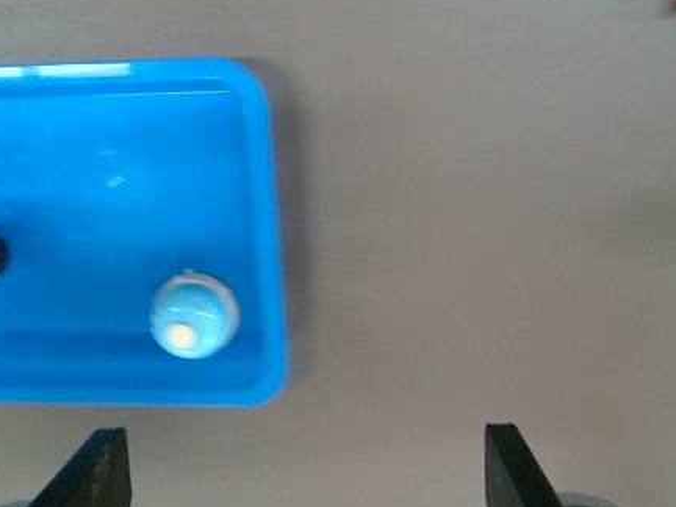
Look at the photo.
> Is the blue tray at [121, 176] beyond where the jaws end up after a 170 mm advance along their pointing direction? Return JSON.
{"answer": true}
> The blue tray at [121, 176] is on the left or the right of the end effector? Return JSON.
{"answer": "left"}
